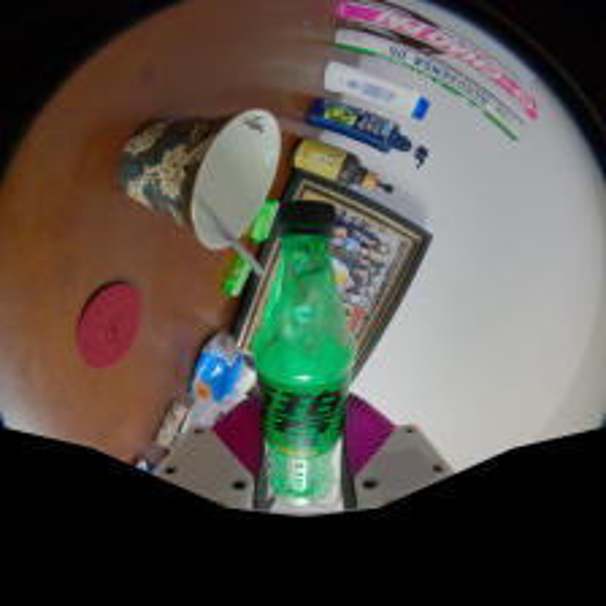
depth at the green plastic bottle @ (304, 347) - 0.098 m
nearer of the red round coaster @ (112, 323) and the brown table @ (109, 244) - the brown table
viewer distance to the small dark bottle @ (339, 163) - 0.376 m
